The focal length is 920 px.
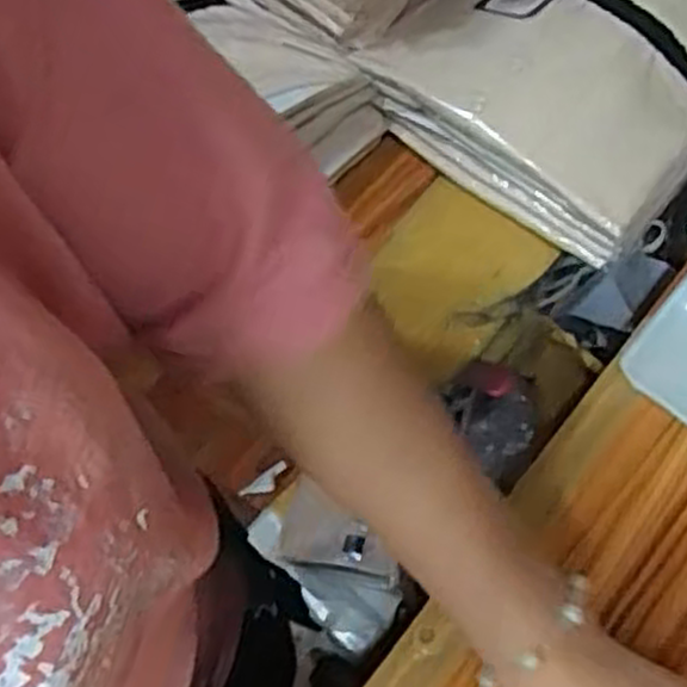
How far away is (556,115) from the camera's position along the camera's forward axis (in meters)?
0.526

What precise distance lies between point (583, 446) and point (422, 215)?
0.191 metres

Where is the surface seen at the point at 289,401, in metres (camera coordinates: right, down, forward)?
(-0.020, 0.022, 0.361)

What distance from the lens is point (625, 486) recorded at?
0.494m

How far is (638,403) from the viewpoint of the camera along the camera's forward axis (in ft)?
1.679

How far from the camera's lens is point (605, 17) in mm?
557

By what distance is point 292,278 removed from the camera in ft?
1.118

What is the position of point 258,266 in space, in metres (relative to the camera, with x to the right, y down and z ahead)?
(-0.030, -0.028, 0.335)

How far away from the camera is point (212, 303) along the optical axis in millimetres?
341

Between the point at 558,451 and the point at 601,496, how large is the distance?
34 millimetres

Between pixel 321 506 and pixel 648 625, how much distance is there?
823 mm

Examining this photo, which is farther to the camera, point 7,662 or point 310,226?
point 310,226

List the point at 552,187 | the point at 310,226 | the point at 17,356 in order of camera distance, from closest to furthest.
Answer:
the point at 17,356 < the point at 310,226 < the point at 552,187

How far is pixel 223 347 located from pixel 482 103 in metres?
0.265

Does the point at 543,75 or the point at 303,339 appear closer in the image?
the point at 303,339

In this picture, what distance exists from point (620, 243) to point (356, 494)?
0.243m

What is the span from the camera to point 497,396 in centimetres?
70.9

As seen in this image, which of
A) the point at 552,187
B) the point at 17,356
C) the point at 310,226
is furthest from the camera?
the point at 552,187

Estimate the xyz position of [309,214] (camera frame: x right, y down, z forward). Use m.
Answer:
(-0.012, -0.047, 0.333)

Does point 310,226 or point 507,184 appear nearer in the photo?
point 310,226

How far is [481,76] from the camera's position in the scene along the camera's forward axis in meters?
0.546

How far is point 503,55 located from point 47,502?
0.422 m

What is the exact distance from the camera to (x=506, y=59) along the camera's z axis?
0.549 metres
